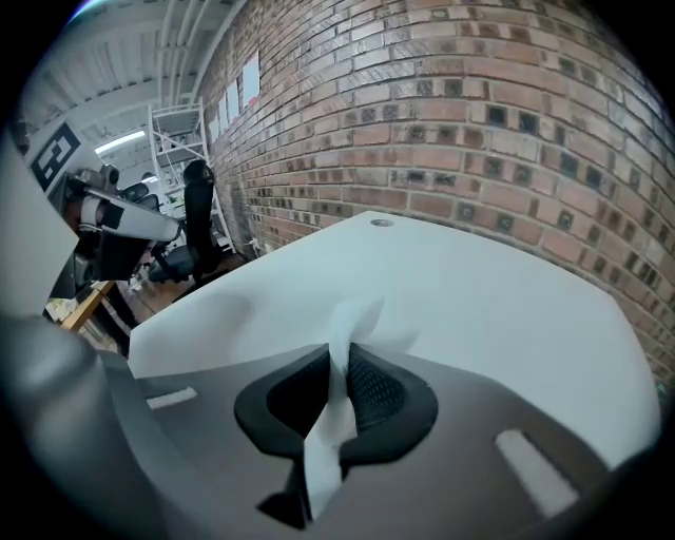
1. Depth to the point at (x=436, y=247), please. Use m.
That's 0.272 m.
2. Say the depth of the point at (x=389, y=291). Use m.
I'd say 0.184 m.
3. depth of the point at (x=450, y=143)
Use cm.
Close to 26.7 cm.
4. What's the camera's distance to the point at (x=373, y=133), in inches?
It's 14.3 in away.
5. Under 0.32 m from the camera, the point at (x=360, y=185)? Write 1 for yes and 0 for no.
0
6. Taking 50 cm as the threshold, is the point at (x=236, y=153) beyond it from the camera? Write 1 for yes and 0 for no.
1
